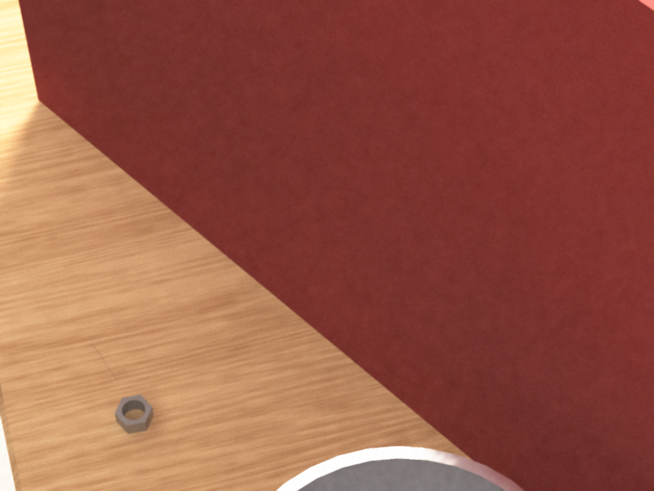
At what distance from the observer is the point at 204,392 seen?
0.625m

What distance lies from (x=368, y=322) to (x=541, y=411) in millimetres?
69

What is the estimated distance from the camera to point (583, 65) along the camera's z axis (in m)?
0.445

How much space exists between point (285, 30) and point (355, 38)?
30mm

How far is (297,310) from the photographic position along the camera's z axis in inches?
25.13

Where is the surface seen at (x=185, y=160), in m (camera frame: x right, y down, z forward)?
(-0.042, -0.025, 0.632)

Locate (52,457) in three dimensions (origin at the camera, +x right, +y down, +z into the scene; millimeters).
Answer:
(-79, 61, 613)

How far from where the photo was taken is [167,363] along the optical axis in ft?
2.069

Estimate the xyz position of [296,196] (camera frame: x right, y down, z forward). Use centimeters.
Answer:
(-0.9, -1.4, 59.0)

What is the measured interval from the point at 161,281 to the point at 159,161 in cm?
3.7

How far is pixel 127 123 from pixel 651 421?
208mm

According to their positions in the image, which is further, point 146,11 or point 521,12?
point 146,11

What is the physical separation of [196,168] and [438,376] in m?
0.099

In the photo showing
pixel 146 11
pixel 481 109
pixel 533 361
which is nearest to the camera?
pixel 481 109

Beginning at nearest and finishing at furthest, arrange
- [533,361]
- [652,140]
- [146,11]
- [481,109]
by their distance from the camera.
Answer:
[652,140] < [481,109] < [533,361] < [146,11]

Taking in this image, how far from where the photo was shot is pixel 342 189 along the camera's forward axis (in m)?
0.566

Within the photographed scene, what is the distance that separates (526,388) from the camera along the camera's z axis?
1.824 ft

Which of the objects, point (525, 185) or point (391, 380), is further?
point (391, 380)

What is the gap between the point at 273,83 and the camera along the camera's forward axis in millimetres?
558

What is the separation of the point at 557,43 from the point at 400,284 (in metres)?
0.140

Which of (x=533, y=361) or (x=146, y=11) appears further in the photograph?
(x=146, y=11)

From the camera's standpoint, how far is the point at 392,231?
558 mm

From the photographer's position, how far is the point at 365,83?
521 millimetres
